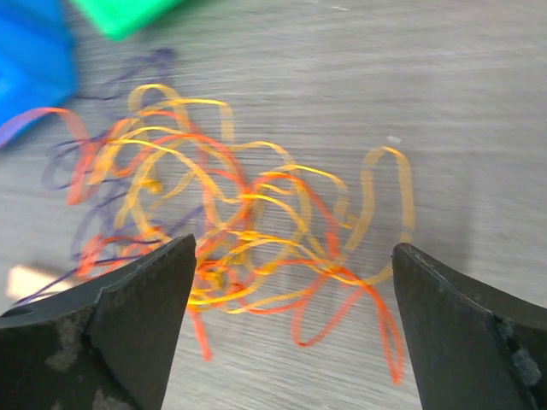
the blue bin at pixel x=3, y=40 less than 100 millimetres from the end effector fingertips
no
